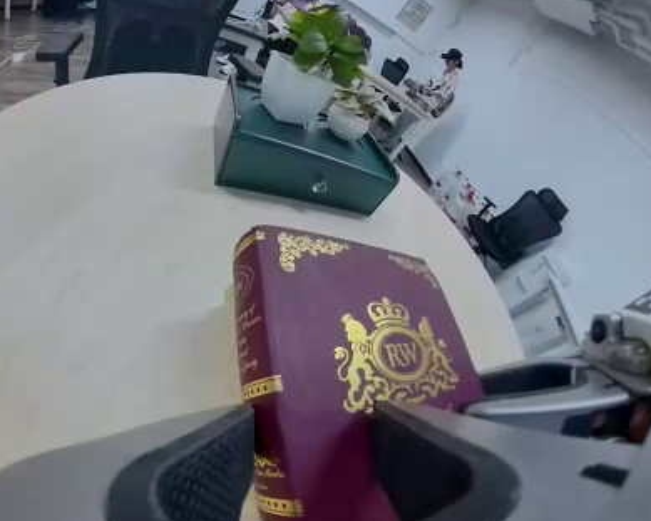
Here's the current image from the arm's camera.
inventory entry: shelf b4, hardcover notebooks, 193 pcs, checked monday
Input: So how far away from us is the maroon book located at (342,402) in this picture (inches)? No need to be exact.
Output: 4
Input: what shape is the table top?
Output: it looks round, with a curved edge.
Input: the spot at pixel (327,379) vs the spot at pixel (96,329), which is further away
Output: spot at pixel (96,329)
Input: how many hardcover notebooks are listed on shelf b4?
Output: 193 pcs
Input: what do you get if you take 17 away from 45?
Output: 45 minus 17 is 28.
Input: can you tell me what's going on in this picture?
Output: a gripper is holding a thick book with gold decoration over a pale table, with a dark green box, potted plants and office chairs beyond it.
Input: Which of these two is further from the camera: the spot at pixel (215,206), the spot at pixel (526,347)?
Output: spot at pixel (526,347)
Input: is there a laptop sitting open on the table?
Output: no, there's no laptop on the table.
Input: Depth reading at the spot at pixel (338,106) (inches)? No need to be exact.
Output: 13
